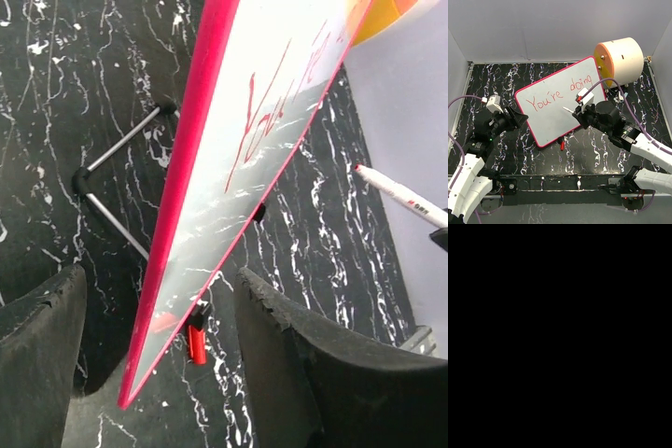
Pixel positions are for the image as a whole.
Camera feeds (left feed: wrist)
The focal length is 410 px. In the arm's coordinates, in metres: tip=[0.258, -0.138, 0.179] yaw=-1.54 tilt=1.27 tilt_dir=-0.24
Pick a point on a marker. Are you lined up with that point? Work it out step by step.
Marker: pixel (406, 198)
Where the gripper would land if it went straight down: (157, 276)
Gap right in the image ≈ 0.174 m
Gap up in the image ≈ 0.065 m
Image right, in the arm's axes = (cos(yaw), sin(yaw)) = (cos(-1.54), sin(-1.54)) = (0.031, -1.000)
Image up, in the arm's axes = (-sin(yaw), cos(yaw)) = (1.000, 0.031)
Move = gap right · image right + gap up · image up = 0.174 · (0.031, -1.000) + 0.065 · (1.000, 0.031) = (0.070, -0.172) m
Goal = tip + move = (0.258, -0.138) + (0.070, -0.172) = (0.328, -0.310) m
Length of the move = √(0.070² + (-0.172)²) = 0.186 m
Lined up (within 0.02 m)? 0.186 ≥ 0.02, so no
